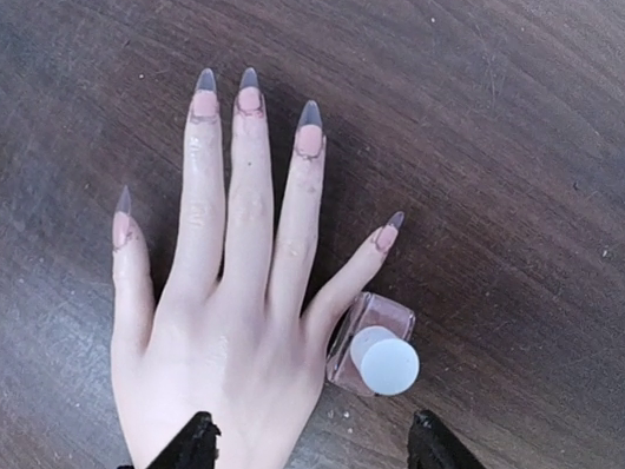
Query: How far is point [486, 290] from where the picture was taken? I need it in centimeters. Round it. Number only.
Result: 17
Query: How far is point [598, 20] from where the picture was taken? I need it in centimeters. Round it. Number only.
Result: 18
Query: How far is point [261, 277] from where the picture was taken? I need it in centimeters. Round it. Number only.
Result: 15
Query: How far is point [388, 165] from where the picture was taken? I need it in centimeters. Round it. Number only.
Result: 17
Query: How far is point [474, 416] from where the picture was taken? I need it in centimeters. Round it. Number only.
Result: 16
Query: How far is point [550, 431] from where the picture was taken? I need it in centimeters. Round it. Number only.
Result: 16
